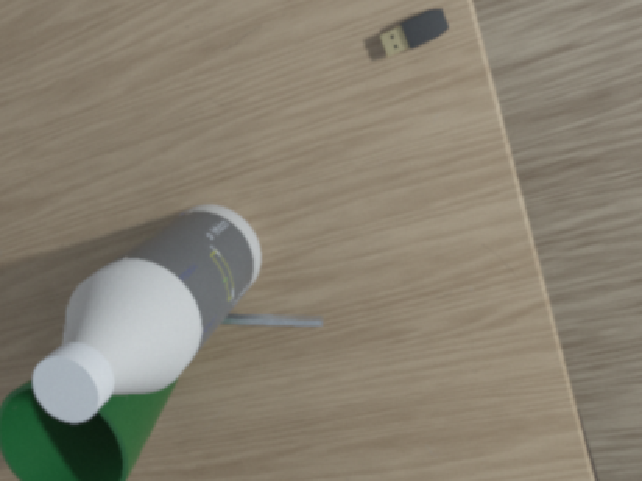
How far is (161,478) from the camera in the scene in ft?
1.601

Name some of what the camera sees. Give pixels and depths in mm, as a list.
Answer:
- cup (77,449): 414 mm
- plug (415,31): 352 mm
- bottle (148,312): 291 mm

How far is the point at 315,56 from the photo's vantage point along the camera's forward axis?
0.374 meters

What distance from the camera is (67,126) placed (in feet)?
1.365

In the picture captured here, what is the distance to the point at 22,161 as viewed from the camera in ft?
1.411

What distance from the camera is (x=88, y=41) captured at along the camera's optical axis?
0.396m

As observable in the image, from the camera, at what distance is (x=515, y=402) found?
41.3cm

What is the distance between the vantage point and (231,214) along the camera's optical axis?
0.407 metres

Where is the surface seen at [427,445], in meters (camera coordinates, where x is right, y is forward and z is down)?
(0.068, 0.434, 0.132)

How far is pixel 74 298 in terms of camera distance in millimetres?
303

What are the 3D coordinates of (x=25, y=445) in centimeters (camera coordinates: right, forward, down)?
(-17.9, 39.0, 12.5)
